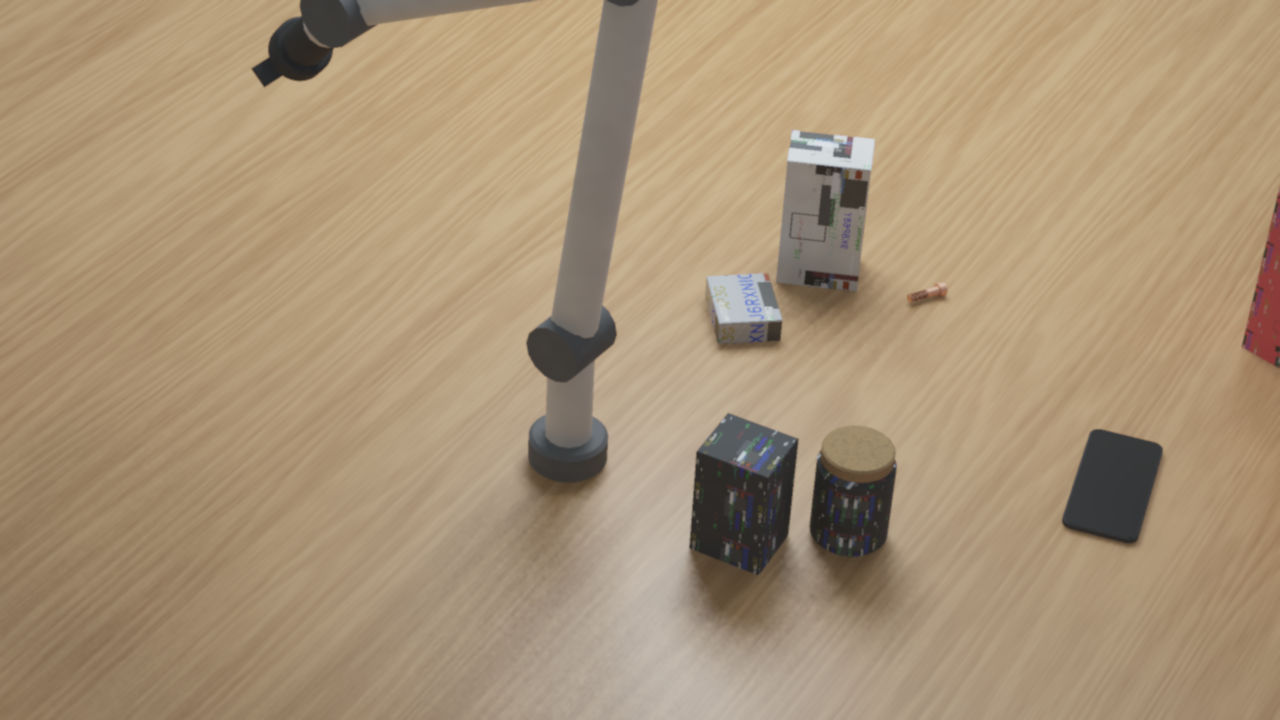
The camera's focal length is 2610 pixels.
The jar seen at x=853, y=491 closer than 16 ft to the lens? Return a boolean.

True

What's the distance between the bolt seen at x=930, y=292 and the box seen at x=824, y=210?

0.5 ft.

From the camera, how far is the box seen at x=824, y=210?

9.3 ft.

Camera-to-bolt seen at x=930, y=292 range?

9.4 ft.

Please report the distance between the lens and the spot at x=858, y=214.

9.3 ft.

